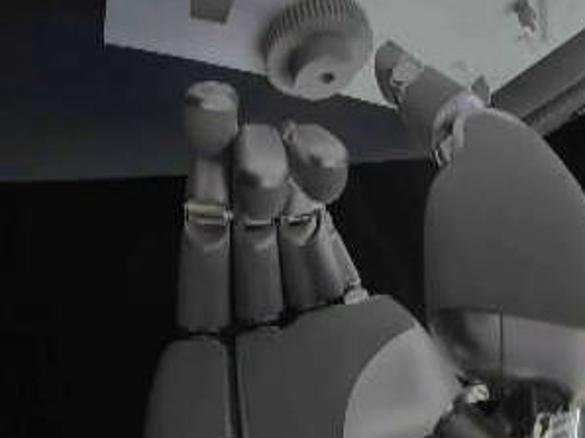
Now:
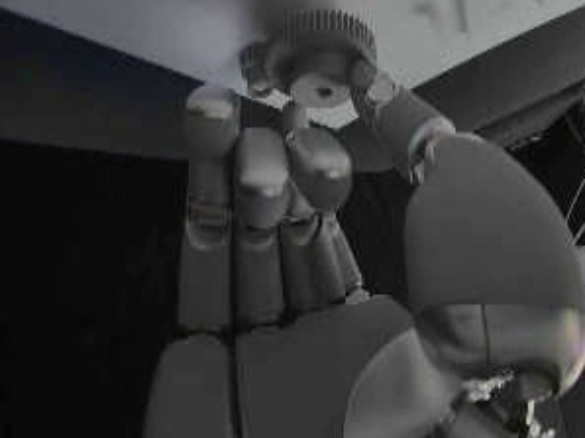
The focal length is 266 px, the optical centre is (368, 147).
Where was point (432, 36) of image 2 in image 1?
[524, 46]
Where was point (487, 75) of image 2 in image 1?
[558, 59]
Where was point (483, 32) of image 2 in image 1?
[556, 35]
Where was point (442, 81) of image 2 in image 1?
[526, 71]
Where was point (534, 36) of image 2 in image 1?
out of view
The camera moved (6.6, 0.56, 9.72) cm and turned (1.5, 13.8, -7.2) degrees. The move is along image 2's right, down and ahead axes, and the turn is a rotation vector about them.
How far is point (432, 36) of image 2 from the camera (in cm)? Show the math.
Same point in image 1: (524, 46)
Lens distortion: too large to triangulate
Estimated depth: about 19.7 cm
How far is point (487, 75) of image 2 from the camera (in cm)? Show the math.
Same point in image 1: (558, 59)
Lens distortion: too large to triangulate
Estimated depth: about 32.8 cm
